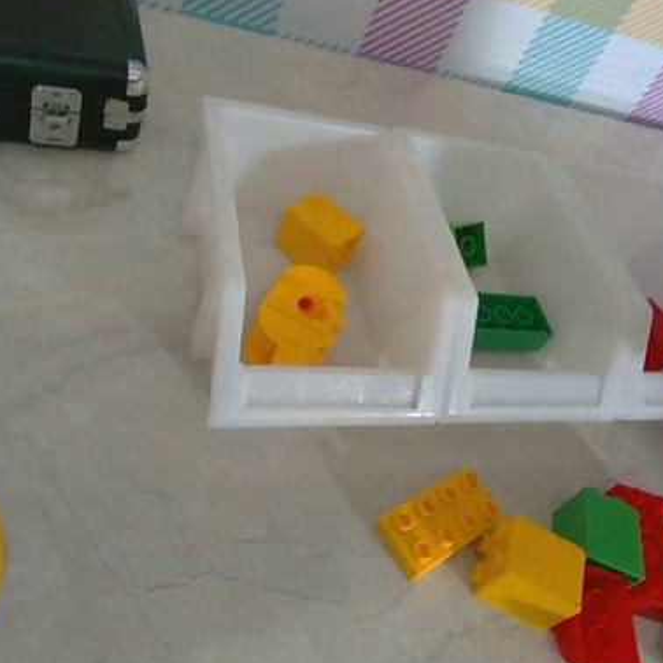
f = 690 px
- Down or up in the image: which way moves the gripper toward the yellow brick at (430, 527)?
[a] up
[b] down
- b
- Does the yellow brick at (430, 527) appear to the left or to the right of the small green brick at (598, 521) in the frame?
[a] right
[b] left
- b
